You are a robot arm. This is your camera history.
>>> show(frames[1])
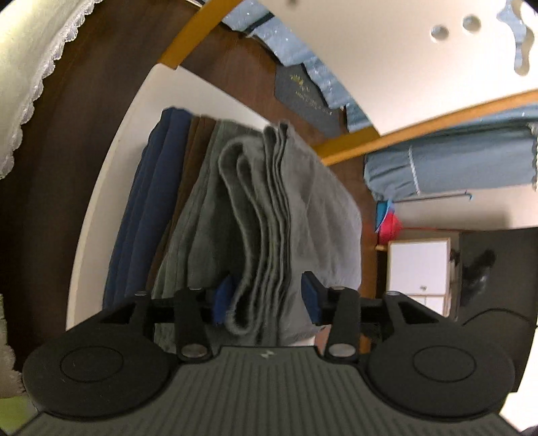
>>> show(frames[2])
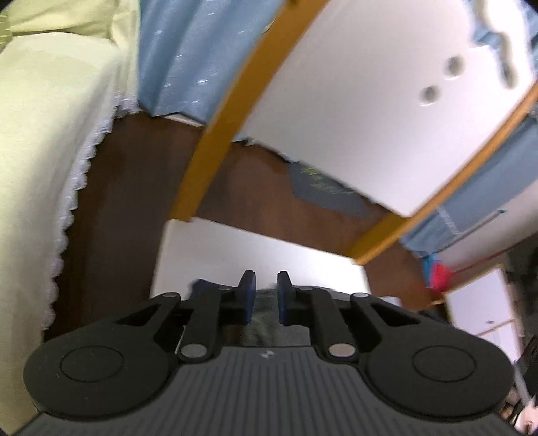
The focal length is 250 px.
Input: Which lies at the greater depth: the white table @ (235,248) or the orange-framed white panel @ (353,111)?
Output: the white table
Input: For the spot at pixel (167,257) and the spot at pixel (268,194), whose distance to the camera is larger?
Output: the spot at pixel (268,194)
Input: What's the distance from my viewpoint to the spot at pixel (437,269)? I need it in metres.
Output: approximately 1.424 m
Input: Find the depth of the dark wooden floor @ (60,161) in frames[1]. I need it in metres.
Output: approximately 0.445 m
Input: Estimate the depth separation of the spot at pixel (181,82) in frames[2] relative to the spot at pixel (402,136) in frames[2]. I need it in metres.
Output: approximately 0.558 m
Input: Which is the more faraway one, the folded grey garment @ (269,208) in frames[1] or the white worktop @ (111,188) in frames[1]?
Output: the white worktop
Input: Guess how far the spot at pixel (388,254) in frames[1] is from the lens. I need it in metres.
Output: approximately 1.591 m
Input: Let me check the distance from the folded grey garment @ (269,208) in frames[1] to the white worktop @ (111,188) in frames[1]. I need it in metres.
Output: approximately 0.169 m
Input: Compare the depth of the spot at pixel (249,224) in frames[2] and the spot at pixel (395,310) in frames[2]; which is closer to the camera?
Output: the spot at pixel (395,310) in frames[2]
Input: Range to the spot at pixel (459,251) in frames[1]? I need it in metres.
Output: approximately 1.324 m
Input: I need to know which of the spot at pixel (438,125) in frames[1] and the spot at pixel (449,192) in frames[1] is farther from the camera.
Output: the spot at pixel (449,192) in frames[1]
